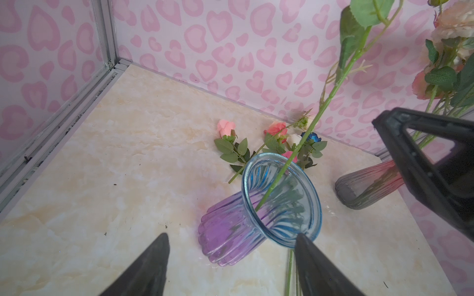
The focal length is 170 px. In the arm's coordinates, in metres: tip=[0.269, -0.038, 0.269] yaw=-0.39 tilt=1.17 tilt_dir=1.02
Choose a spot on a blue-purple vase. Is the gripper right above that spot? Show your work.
Blue-purple vase: at (225, 231)
Going straight down, the gripper lands at: (173, 274)
Error right in the picture ≈ 0.051 m
Error up in the picture ≈ 0.044 m
Picture right, in the arm's axes = (cos(yaw), sin(yaw)) = (cos(-0.39), sin(-0.39)) = (0.925, -0.380)
Picture up, in the arm's axes = (-sin(yaw), cos(yaw)) = (0.380, 0.925)
Move = error right × picture right + error up × picture up = 0.051 × (0.925, -0.380) + 0.044 × (0.380, 0.925) = (0.064, 0.021) m
New position = tip + move = (0.269, -0.038) + (0.064, 0.021) = (0.333, -0.017) m
Distance to move = √(0.064² + 0.021²) = 0.067 m
Lined up (within 0.02 m)? 0.067 ≥ 0.02, so no
